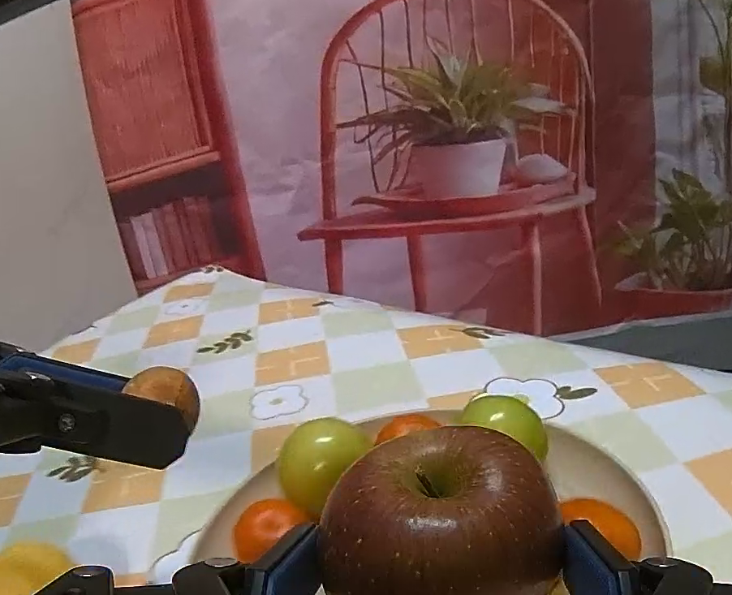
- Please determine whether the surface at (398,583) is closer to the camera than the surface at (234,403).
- Yes
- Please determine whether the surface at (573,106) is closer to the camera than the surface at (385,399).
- No
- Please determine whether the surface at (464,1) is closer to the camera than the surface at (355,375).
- No
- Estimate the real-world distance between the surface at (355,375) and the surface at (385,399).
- Roughly 0.041 metres
